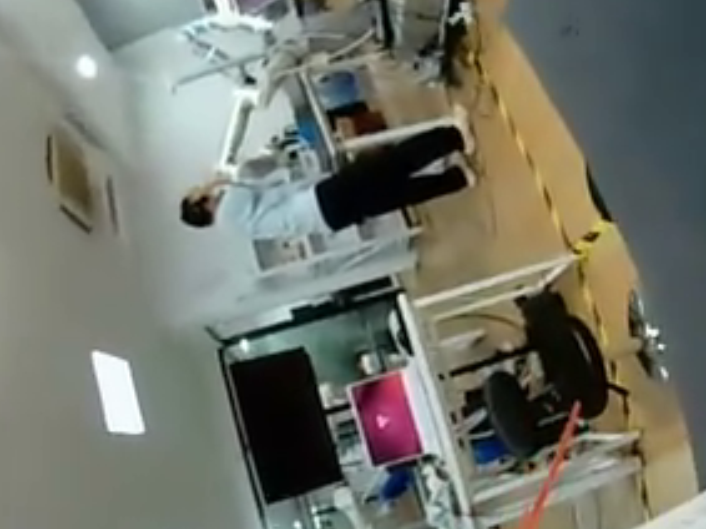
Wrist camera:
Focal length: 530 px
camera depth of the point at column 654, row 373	1.51 m
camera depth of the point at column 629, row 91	0.34 m
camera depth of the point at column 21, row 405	2.22 m
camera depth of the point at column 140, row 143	5.17 m
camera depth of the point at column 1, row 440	1.95 m
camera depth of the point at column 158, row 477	3.62 m
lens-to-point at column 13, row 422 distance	2.11 m
